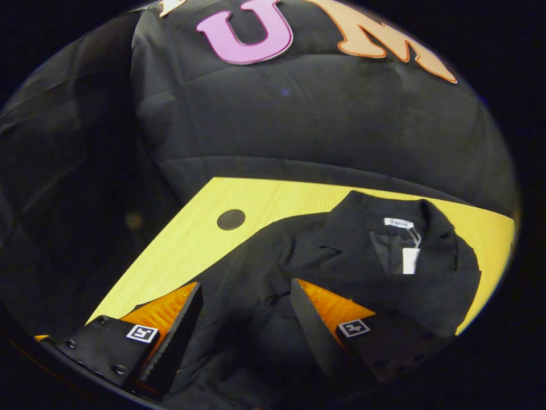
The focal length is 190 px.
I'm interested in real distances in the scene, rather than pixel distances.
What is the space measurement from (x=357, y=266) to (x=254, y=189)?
0.262 metres

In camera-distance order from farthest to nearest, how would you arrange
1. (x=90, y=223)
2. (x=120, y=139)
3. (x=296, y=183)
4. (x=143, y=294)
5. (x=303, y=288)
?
(x=120, y=139) → (x=90, y=223) → (x=296, y=183) → (x=143, y=294) → (x=303, y=288)

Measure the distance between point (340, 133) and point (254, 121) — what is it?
236 mm

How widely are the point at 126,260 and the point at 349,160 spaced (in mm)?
901

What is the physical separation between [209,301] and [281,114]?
19.50 inches

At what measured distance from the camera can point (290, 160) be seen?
534 millimetres

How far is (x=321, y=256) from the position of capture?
218mm

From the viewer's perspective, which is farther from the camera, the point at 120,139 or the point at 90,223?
the point at 120,139

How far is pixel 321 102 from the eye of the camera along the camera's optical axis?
386mm

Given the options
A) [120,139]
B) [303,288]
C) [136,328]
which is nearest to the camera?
[136,328]

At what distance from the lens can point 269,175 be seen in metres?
0.587

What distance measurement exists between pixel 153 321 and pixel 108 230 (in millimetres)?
710

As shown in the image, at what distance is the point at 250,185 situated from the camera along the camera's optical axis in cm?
40.6

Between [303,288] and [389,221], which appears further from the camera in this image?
[389,221]

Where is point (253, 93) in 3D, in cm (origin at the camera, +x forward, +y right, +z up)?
(43.2, -3.7, 34.9)

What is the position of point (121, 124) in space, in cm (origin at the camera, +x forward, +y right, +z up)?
(50.8, -58.3, 39.9)

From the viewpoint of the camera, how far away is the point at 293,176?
562 millimetres

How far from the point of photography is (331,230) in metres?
0.247

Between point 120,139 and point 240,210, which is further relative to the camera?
point 120,139

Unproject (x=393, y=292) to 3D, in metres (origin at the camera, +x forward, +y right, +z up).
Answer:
(0.155, 0.141, -0.102)

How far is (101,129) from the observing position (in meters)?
0.437

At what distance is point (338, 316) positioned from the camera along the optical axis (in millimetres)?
86

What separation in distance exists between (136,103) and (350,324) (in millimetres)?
892
